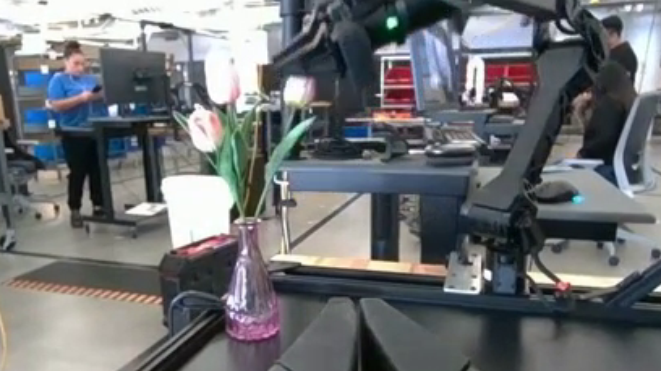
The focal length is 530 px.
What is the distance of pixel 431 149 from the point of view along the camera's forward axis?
117.3 centimetres

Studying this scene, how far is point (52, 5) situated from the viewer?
513.1 cm

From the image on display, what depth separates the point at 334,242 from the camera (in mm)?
3744

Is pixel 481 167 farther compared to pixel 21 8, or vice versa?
pixel 21 8

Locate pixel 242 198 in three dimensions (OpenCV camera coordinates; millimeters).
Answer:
(-98, 15, 580)

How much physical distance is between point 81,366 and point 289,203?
152.8 cm

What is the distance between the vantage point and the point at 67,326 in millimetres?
2578

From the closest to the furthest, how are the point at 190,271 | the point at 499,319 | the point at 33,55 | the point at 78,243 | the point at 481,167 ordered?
the point at 499,319
the point at 481,167
the point at 190,271
the point at 78,243
the point at 33,55

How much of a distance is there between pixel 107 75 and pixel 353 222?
2.17m

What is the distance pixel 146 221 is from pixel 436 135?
11.843ft

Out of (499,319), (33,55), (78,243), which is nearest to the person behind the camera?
(499,319)

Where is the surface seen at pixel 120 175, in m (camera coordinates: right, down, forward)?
(-2.106, -0.095, 5.198)

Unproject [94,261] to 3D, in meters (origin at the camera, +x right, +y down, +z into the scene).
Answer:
(-1.666, 0.537, 3.603)

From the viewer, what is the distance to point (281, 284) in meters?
0.80

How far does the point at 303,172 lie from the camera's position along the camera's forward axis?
3.849 feet

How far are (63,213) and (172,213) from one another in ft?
6.93

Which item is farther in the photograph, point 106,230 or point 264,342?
point 106,230

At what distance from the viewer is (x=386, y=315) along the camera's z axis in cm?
9.1

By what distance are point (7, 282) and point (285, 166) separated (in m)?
2.86

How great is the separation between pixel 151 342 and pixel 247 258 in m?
2.07

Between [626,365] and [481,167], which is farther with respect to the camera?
[481,167]

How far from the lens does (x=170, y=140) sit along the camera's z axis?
5.05 meters

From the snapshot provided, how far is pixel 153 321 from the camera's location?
8.704 feet
